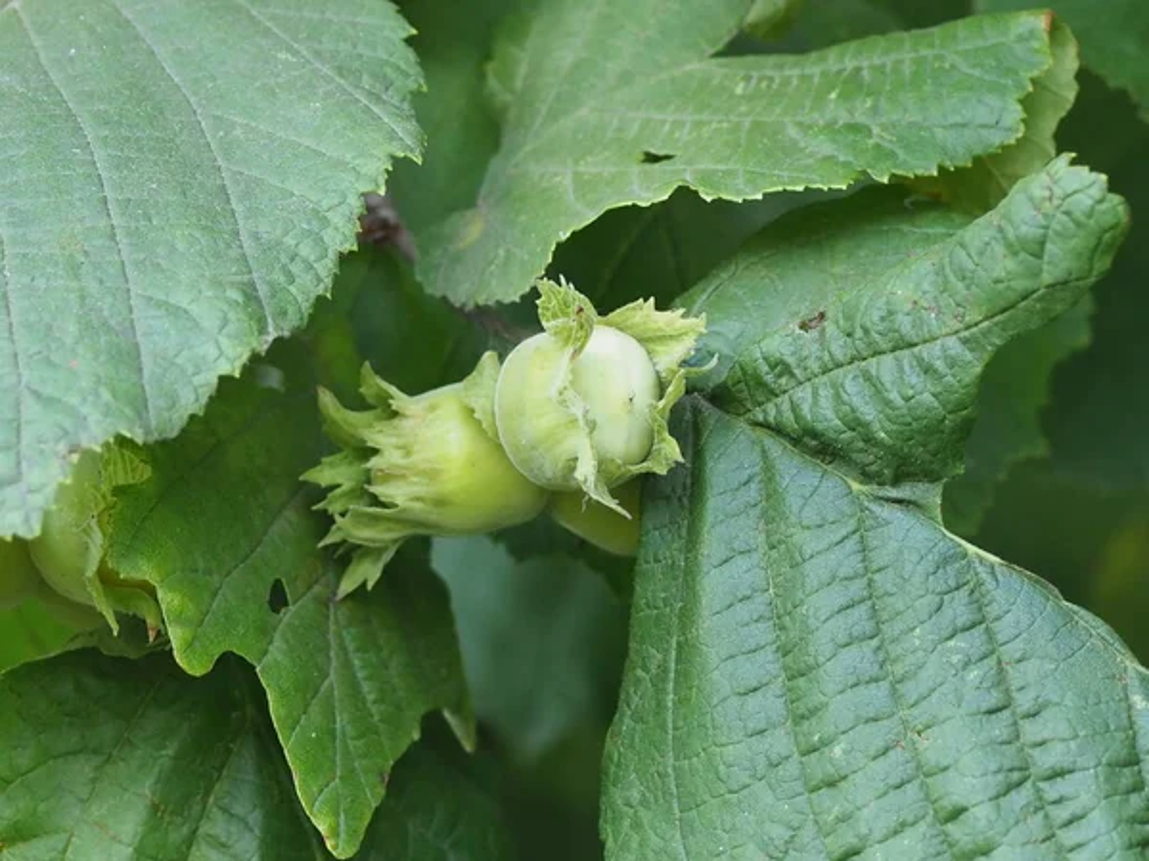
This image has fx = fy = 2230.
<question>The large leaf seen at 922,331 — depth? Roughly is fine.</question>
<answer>10 inches.</answer>
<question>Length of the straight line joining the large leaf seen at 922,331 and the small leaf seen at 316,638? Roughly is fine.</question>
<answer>3 inches.</answer>
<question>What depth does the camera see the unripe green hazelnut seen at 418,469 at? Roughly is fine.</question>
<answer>10 inches.</answer>
